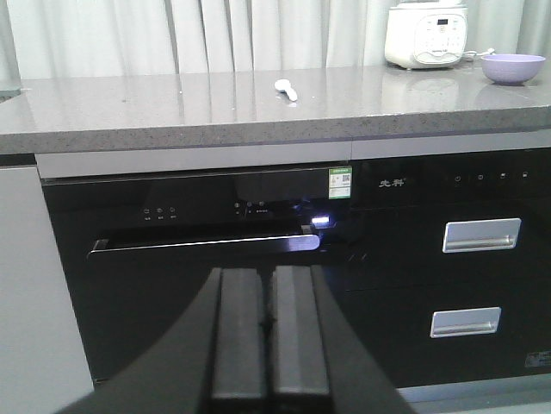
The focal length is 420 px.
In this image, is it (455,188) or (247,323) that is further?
(455,188)

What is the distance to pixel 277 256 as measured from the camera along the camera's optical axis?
884 mm

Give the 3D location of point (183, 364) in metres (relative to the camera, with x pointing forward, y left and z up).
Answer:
(0.074, 0.014, -0.031)

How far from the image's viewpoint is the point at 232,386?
74mm

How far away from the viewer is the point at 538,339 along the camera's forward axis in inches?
41.49

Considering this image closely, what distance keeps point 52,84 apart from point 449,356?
129.1cm

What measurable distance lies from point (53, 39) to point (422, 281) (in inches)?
48.96

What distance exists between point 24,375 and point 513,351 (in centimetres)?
115.7

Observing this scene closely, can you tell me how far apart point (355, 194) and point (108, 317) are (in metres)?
0.578

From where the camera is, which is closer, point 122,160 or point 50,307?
point 122,160

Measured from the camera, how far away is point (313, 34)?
4.369 ft

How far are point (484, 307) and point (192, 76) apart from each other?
3.306 feet

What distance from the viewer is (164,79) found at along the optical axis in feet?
4.099

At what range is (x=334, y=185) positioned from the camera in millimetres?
845

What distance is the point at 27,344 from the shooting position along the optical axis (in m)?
0.915

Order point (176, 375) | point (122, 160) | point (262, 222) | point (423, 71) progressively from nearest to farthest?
point (176, 375), point (122, 160), point (262, 222), point (423, 71)

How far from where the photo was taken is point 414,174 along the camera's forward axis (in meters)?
0.856

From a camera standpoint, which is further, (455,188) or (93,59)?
(93,59)

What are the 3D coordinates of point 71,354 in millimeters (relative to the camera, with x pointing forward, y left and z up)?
(937, 422, -361)

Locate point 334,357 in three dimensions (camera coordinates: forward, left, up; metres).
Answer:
(0.079, -0.013, -0.031)

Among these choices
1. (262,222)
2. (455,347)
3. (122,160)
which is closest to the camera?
(122,160)

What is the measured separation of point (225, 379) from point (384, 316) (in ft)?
3.246

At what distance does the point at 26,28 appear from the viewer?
1.280 meters
